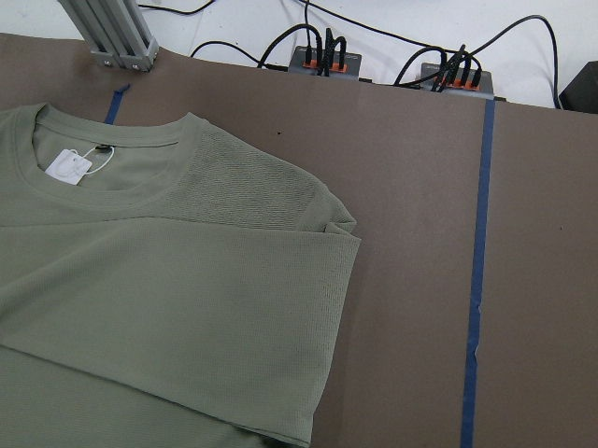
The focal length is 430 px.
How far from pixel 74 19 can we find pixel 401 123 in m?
0.35

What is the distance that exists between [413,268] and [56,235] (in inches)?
13.78

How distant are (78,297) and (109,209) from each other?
0.09 metres

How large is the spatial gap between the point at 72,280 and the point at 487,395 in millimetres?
390

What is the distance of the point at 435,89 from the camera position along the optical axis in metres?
0.55

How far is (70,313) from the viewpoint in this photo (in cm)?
40.1

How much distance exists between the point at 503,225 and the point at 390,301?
0.446 ft

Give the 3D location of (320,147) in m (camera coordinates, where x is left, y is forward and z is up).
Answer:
(-0.021, 0.454, 0.079)

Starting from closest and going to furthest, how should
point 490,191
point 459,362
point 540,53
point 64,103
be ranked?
point 459,362 < point 490,191 < point 64,103 < point 540,53

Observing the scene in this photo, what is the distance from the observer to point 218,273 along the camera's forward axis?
41.1cm

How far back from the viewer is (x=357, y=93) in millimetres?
474

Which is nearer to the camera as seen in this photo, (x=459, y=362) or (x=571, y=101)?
(x=459, y=362)

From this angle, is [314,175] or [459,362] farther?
[314,175]

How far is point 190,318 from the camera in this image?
1.301 ft

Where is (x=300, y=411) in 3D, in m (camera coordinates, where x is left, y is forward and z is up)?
(0.000, 0.361, -0.158)

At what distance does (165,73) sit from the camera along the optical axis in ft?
1.60

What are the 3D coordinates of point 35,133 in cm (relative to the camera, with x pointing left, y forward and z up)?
(28.9, 46.9, 9.8)

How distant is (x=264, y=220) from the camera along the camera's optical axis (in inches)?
16.90

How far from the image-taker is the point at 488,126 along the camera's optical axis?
1.496 ft

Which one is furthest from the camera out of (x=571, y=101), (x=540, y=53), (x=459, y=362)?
(x=540, y=53)

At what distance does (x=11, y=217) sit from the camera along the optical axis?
43.6 cm

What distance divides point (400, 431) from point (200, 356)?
183 millimetres
